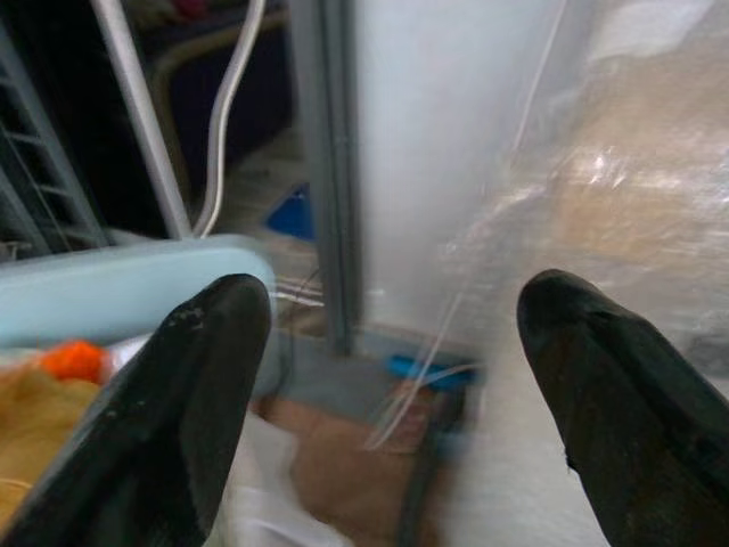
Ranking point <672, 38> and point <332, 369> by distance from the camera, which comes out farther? point <332, 369>
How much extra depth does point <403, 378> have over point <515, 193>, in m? 0.790
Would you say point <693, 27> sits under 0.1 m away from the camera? No
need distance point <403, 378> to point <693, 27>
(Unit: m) 0.879
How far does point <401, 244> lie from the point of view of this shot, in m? 0.877
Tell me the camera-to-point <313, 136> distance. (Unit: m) 0.753
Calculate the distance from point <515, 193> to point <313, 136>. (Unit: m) 0.602
